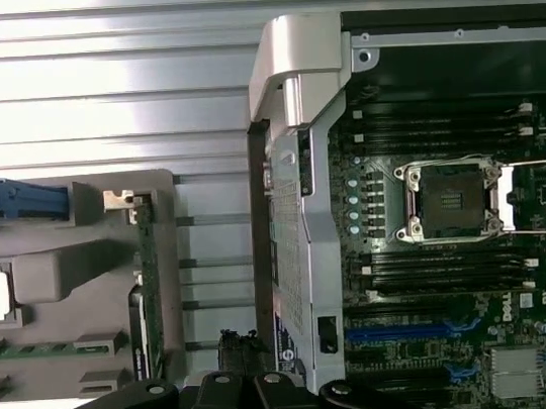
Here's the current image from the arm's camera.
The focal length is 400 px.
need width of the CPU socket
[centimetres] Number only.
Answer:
8.7
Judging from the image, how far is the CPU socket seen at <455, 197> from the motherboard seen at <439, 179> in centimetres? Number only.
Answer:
2.2
